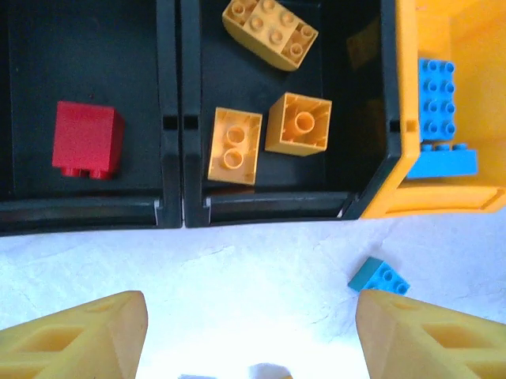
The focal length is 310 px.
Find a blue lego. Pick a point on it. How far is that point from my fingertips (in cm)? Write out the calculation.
Where the fingertips would meet: pixel (251, 307), depth ≈ 9.3 cm
Blue lego: pixel (436, 86), depth ≈ 23.9 cm
Forward = object depth - fingertip depth = 23.9 - 9.3 = 14.6 cm
Right of the fingertips ≈ 14.6 cm
Down from the fingertips ≈ -11.6 cm
Total distance = √(forward² + right² + down²) = √(14.6² + 14.6² + (-11.6)²) = 23.7 cm
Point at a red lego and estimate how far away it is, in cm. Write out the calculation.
Pixel: (88, 134)
Edge pixels: (83, 176), (92, 105)
Apparent size = √((92 - 83)² + (176 - 105)²) = 72 px
Real size ≈ 4.6 cm
Distance = focal length × real size / apparent size = 310 × 4.6 / 72 = 19.8 cm
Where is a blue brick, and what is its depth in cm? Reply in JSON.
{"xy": [441, 162], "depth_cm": 22.8}
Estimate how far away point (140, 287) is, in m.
0.220
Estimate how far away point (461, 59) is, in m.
0.261
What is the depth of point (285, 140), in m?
0.210
